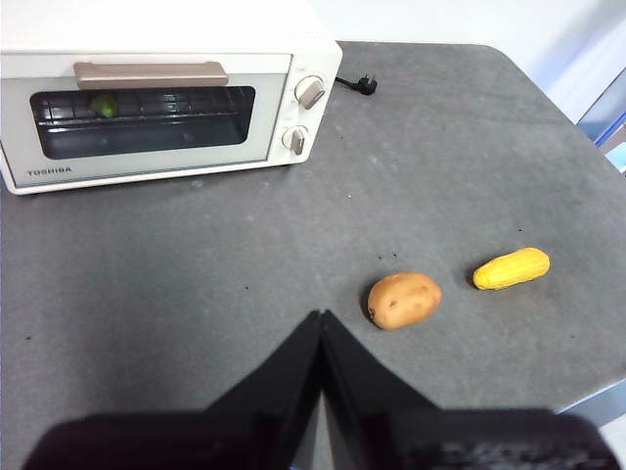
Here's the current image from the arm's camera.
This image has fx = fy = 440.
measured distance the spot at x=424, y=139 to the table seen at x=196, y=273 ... 48.6 cm
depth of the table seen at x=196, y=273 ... 51.5 cm
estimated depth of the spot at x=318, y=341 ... 10.8 cm
